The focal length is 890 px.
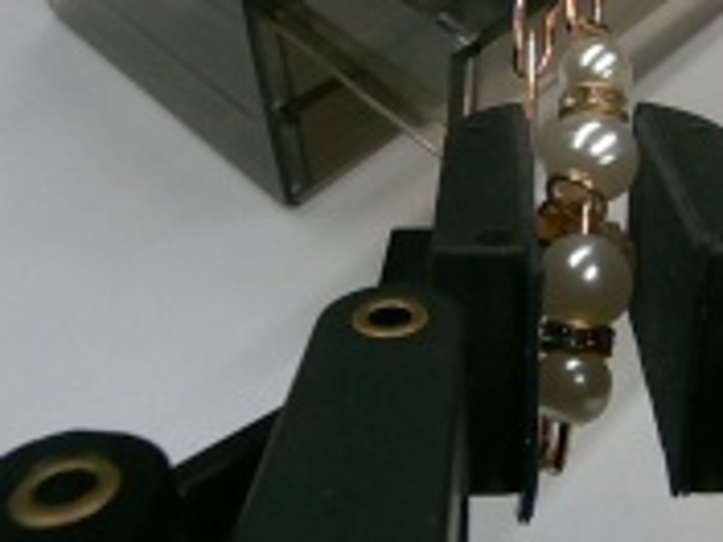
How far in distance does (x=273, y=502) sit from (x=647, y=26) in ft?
0.979

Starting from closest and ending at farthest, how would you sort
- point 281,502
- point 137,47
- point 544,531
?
1. point 281,502
2. point 544,531
3. point 137,47

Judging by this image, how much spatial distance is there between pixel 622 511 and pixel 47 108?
0.726 ft

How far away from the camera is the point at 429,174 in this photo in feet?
0.913

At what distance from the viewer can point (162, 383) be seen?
0.792ft

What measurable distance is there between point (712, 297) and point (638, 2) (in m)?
0.150

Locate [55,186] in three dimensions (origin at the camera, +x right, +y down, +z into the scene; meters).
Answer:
(-0.090, -0.026, 0.287)

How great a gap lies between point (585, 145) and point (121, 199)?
0.211 m

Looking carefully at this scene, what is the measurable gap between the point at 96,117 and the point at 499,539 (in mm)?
189

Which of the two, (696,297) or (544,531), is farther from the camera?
(544,531)

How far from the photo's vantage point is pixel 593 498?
210mm

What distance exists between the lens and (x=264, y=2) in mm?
215

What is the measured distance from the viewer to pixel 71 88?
314 mm

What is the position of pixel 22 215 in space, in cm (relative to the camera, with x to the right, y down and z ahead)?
(-9.7, -1.7, 28.1)

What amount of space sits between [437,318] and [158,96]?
0.244 metres

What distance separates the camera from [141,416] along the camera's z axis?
23.6 centimetres

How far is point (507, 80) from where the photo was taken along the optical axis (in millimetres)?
181

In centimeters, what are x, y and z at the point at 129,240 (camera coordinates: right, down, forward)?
(-6.5, -0.9, 27.2)

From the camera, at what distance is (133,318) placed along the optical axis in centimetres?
25.5

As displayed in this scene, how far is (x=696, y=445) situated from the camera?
0.077 m

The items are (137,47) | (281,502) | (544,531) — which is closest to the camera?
(281,502)
